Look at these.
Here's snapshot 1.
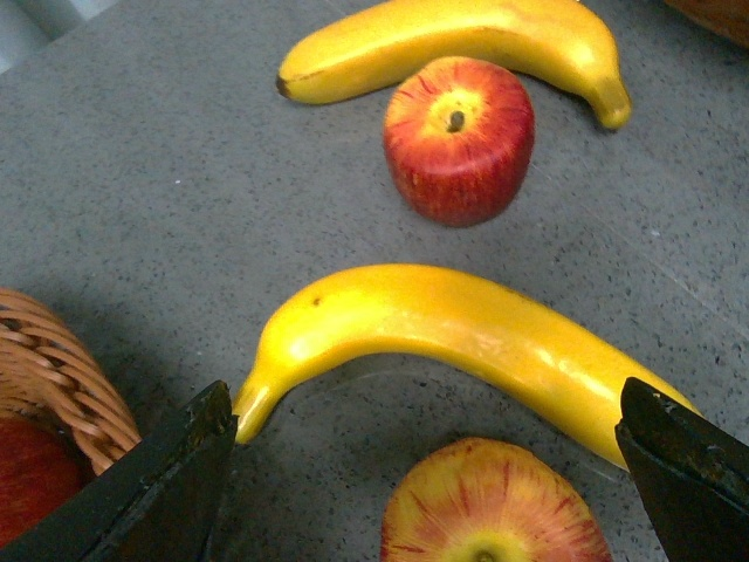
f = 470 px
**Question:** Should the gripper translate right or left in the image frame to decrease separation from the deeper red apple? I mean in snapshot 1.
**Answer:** Left.

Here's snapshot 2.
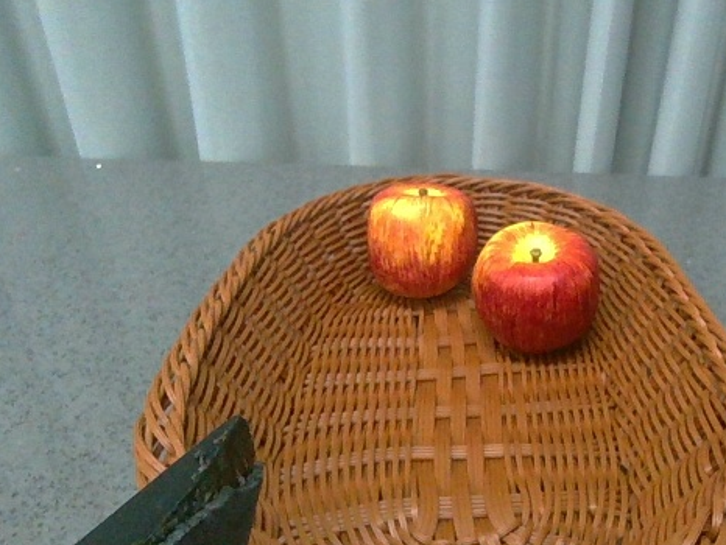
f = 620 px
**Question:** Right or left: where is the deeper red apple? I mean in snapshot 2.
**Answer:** Right.

